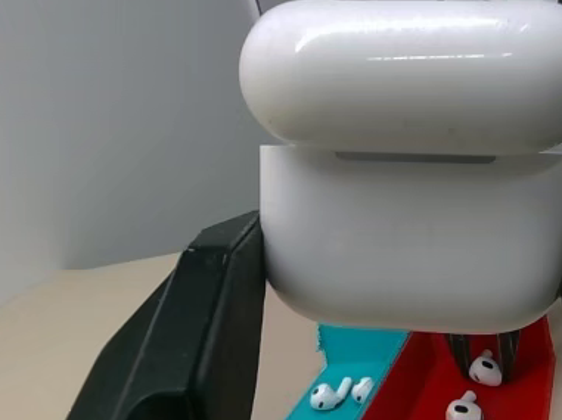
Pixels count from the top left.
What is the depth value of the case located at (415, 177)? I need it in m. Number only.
0.085
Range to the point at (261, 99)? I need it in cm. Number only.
7.9
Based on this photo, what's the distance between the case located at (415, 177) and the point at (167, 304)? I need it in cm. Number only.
4.0
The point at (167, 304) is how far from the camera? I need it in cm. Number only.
7.1
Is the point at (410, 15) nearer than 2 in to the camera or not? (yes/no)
no
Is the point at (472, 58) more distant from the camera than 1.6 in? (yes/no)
yes
